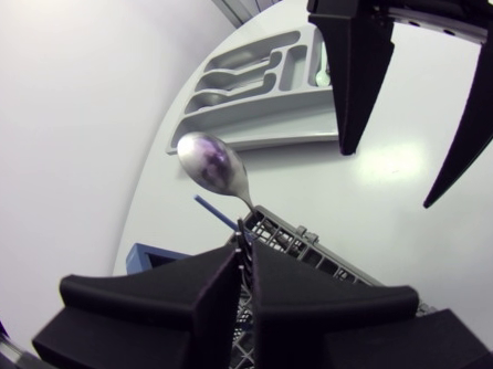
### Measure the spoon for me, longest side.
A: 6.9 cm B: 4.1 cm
A

